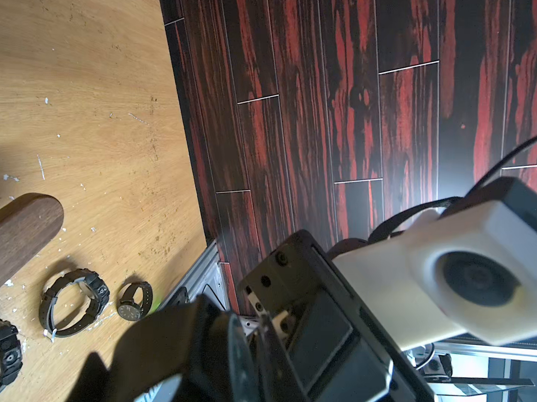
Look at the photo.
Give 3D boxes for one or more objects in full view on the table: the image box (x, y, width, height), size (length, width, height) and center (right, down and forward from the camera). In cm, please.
1. black wristwatch: [39, 268, 71, 69]; [7.9, 6.5, 4.8]; [-25.8, 12.7, 31.1] cm

